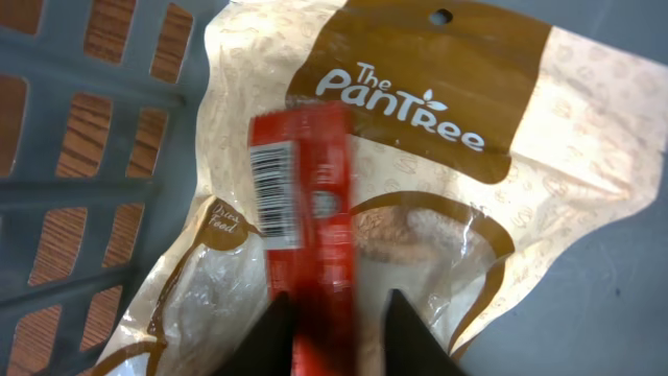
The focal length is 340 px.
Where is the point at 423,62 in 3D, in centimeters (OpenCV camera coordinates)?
(2.8, -4.0, 10.8)

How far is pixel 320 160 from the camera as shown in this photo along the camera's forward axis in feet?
0.28

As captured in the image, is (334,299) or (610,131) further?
(610,131)

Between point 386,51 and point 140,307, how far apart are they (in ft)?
0.42

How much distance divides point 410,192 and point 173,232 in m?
0.10

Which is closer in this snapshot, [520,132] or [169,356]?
[520,132]

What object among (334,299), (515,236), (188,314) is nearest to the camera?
(334,299)

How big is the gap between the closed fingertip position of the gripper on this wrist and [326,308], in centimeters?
1.1

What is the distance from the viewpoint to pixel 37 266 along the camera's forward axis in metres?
0.10

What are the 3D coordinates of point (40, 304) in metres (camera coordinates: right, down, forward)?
(-0.093, 0.036, 0.105)

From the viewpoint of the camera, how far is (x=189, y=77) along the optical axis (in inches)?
4.90

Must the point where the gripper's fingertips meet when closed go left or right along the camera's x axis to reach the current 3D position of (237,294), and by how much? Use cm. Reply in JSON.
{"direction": "left", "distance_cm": 3.5}

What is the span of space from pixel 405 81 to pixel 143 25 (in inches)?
3.28

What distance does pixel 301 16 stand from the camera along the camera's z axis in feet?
0.39

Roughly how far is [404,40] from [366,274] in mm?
76

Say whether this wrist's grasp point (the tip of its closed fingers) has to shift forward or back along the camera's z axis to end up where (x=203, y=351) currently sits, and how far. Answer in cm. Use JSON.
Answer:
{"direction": "forward", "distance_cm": 3.2}

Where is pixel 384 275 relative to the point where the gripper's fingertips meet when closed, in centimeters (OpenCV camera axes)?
(1.6, -0.8, 0.7)

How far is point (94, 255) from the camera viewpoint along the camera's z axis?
0.12 m

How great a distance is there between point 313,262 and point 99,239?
0.270 feet

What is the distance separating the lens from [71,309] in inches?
4.57

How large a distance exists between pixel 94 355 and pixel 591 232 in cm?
19.1

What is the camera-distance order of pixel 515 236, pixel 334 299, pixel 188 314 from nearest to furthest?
1. pixel 334 299
2. pixel 515 236
3. pixel 188 314

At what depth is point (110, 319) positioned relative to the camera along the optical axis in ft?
0.43

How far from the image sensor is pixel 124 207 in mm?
120

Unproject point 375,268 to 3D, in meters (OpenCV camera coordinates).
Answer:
(0.012, 0.024, 0.102)

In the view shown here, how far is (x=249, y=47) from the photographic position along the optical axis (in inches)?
4.70

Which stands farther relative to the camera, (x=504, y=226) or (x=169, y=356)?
(x=169, y=356)
